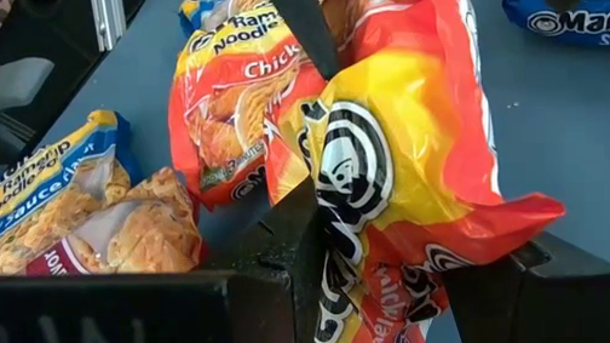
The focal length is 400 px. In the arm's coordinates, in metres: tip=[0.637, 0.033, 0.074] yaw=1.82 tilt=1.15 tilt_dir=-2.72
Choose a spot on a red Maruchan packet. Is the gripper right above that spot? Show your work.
Red Maruchan packet: at (380, 132)
Going straight down, the gripper lands at: (384, 193)
Offset right in the picture: about 0.009 m
Offset up in the picture: about -0.012 m, after correcting for the viewing angle (in raw pixels, the point is above the landing spot)
Picture right, in the arm's axes = (cos(yaw), sin(yaw)) = (cos(1.82), sin(1.82)) = (-0.247, 0.969)
Picture up, in the arm's axes = (-sin(yaw), cos(yaw)) = (-0.969, -0.247)
Move = offset right * picture right + offset up * picture up = 0.009 * (-0.247, 0.969) + (-0.012) * (-0.969, -0.247) = (0.009, 0.012) m
Target = tip + move = (0.637, 0.033) + (0.009, 0.012) = (0.646, 0.045) m
Distance to move = sqrt(0.009^2 + 0.012^2) = 0.015 m
Lined up (within 0.02 m)? 0.015 < 0.02, so yes
